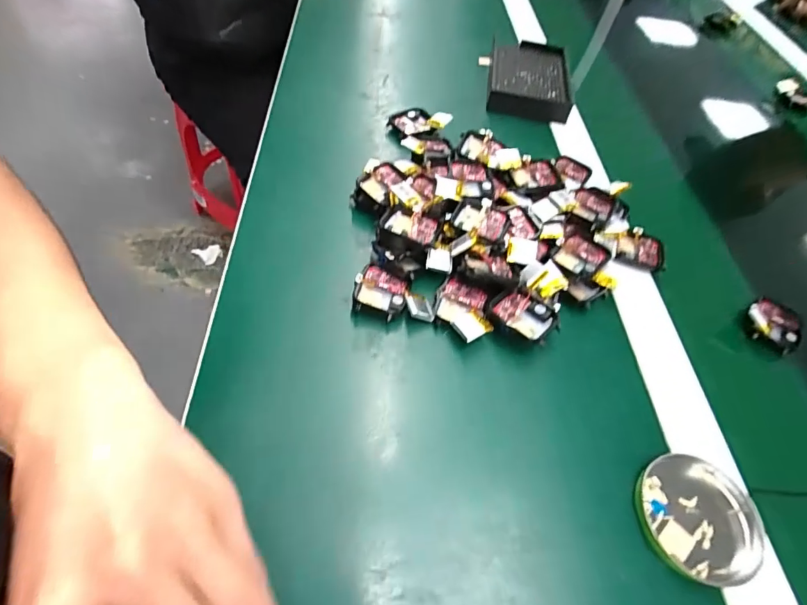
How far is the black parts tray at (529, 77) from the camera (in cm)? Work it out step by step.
Edges: (487, 83), (569, 83)
Actual size ≈ 9.7 cm
Size in the image = 569 - 487 = 82 px
Focal length ≈ 430 px
Depth = focal length × actual size / size in the image = 430 × 9.7 / 82 = 50.9 cm
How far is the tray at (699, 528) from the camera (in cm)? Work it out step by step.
Edges: (699, 457), (699, 583)
Actual size ≈ 7.2 cm
Size in the image = 583 - 457 = 126 px
Depth = focal length × actual size / size in the image = 430 × 7.2 / 126 = 24.6 cm
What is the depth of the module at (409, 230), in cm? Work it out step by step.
Edges: (379, 221), (437, 238)
Actual size ≈ 4.6 cm
Size in the image = √((437 - 379)² + (238 - 221)²) = 60 px
Depth = focal length × actual size / size in the image = 430 × 4.6 / 60 = 33.0 cm
